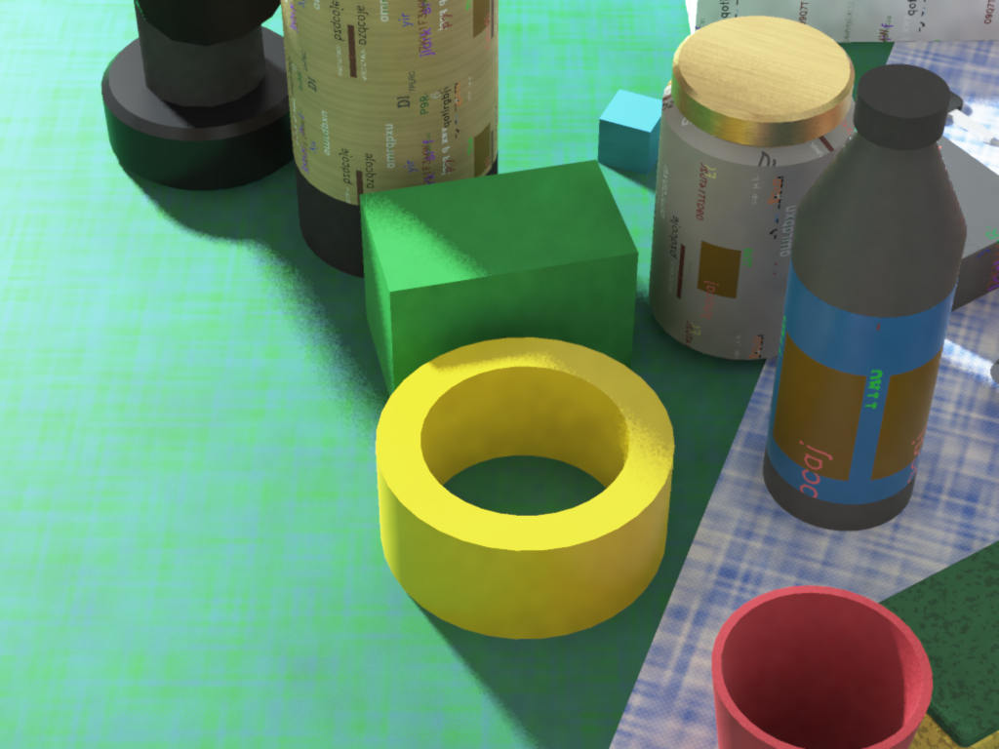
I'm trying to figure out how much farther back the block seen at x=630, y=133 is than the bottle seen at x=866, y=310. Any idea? 22.1cm
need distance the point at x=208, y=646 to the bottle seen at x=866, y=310 26.0cm
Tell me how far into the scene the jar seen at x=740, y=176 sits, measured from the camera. 75.6cm
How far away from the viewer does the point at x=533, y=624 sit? 71.7cm
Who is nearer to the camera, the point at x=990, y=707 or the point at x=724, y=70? the point at x=990, y=707
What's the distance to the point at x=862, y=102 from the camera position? 65.3cm
